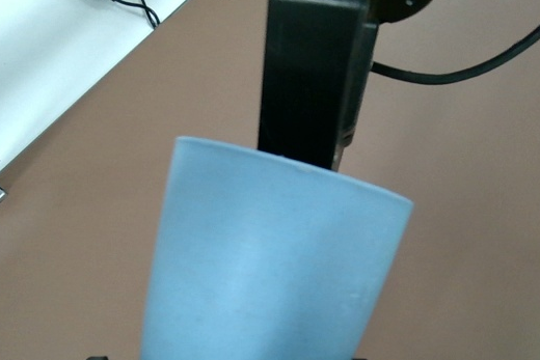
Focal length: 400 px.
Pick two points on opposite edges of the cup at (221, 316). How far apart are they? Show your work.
Actual size: about 7.3 cm
Edge pixels: (147, 299), (356, 347)
Apparent size = sqrt((356 - 147)^2 + (347 - 299)^2) = 214 px
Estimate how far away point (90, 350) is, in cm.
57.6
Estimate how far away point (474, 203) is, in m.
0.687
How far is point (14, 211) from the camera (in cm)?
63.3
